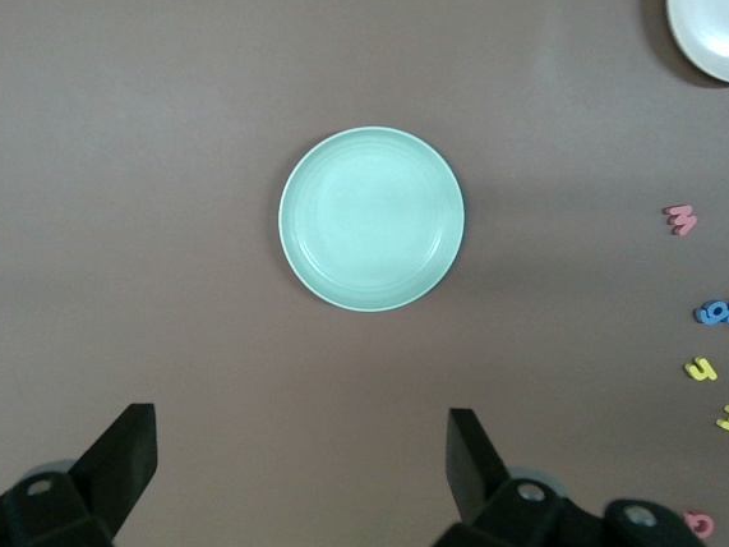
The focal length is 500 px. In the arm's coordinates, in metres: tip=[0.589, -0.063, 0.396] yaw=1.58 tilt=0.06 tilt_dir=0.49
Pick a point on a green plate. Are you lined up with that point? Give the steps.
Green plate: at (370, 214)
Going straight down, the gripper lands at: (313, 251)
Error right in the image ≈ 0.064 m
Error up in the image ≈ 0.039 m
Image right, in the arm's axes = (cos(yaw), sin(yaw)) = (cos(1.58), sin(1.58)) = (-0.009, 1.000)
Image up, in the arm's axes = (-sin(yaw), cos(yaw)) = (-1.000, -0.009)
Move = error right * image right + error up * image up = 0.064 * (-0.009, 1.000) + 0.039 * (-1.000, -0.009) = (-0.040, 0.064) m
Target = tip + move = (0.589, -0.063) + (-0.040, 0.064) = (0.549, 0.001) m
Length of the move = sqrt((-0.040)^2 + 0.064^2) = 0.075 m
Lined up (within 0.02 m)? 0.075 >= 0.02, so no
